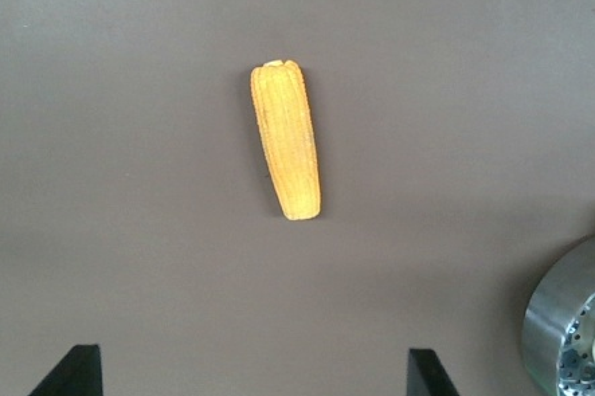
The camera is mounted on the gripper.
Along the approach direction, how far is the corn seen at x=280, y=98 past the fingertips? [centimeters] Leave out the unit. 32.4
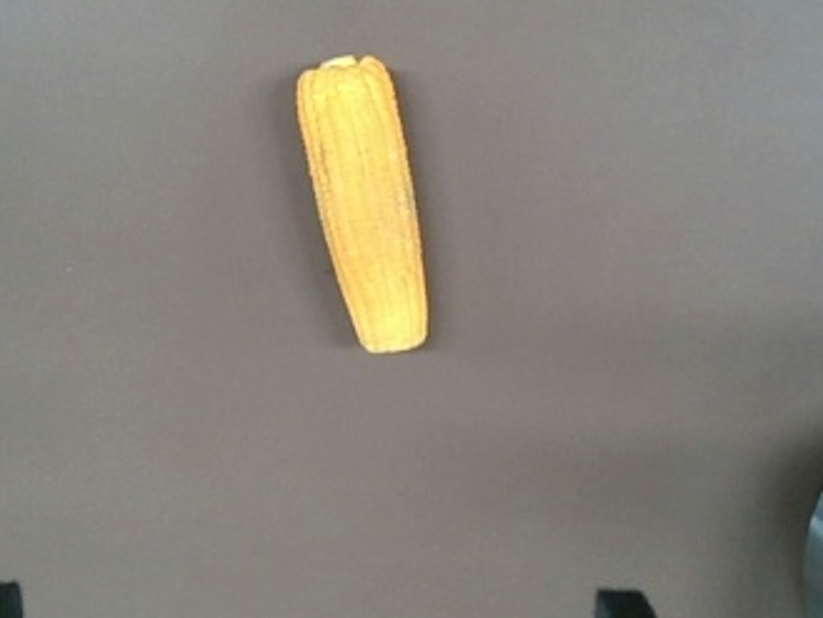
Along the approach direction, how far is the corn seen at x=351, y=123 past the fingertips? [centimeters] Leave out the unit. 32.6
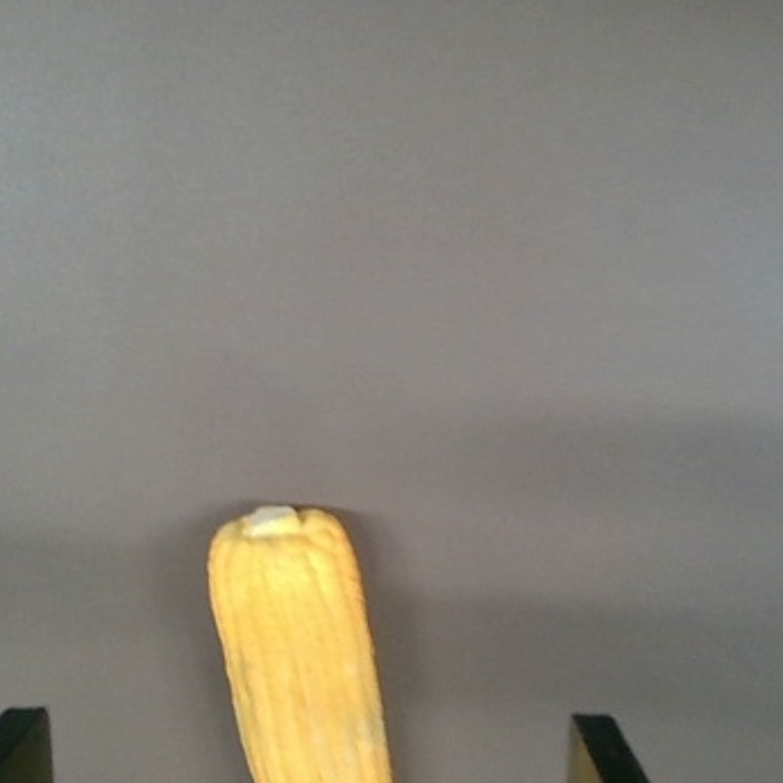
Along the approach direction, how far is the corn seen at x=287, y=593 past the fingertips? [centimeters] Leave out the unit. 11.6
